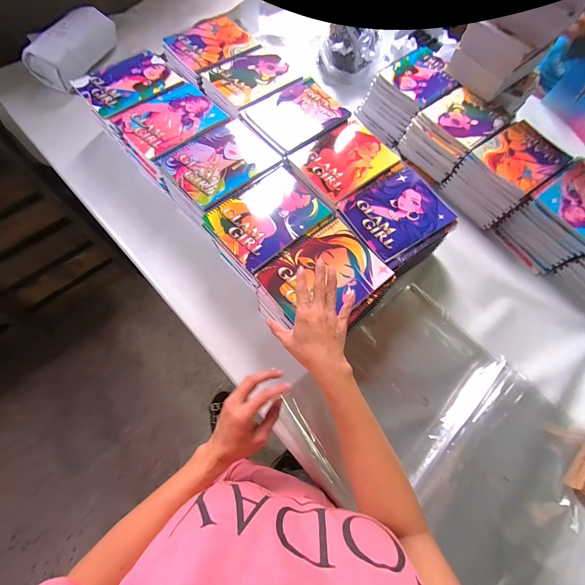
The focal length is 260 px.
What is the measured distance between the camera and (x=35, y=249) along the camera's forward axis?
1.052 metres

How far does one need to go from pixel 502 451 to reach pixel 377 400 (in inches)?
8.83

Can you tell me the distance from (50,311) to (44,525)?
837 mm

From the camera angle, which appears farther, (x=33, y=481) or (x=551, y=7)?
(x=33, y=481)

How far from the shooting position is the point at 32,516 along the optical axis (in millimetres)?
970

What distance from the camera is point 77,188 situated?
0.616 m

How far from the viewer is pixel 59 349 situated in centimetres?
128.0

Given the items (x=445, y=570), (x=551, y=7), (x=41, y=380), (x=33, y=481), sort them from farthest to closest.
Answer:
(x=41, y=380)
(x=33, y=481)
(x=551, y=7)
(x=445, y=570)

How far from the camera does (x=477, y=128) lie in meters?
0.611

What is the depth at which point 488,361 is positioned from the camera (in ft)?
1.707

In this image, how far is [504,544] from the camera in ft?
1.417

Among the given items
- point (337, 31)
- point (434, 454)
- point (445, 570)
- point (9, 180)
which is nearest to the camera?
point (445, 570)

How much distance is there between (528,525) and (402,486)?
0.349 metres

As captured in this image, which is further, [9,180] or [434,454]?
[9,180]

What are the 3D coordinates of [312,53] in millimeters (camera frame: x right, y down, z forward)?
(63, -759, 838)

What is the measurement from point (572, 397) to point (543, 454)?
0.132m

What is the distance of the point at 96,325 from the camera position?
1.345 meters

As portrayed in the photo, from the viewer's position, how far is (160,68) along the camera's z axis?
0.610m

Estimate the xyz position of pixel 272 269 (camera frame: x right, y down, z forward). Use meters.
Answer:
(-0.035, -0.040, 0.453)

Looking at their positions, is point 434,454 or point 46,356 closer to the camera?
point 434,454

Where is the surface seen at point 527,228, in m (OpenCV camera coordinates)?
(0.524, -0.143, 0.589)

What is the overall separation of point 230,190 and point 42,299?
4.068 feet

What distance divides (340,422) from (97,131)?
0.893m
